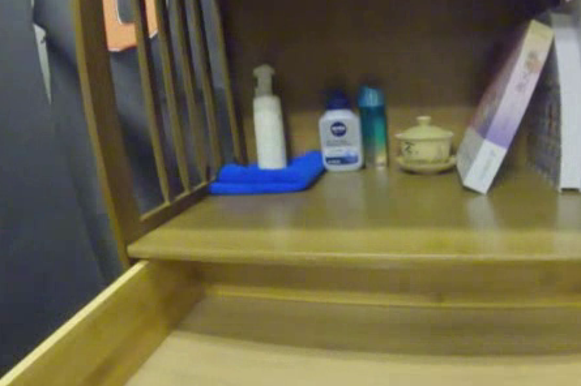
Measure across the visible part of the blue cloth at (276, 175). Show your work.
Real span ≈ 16.3 cm
Opposite edges: (211, 186), (323, 168)
Span in the image = √((323 − 211)² + (186 − 168)²) = 113 px
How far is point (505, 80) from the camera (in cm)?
39.9
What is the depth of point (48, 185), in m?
1.097
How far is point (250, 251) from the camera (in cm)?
36.8
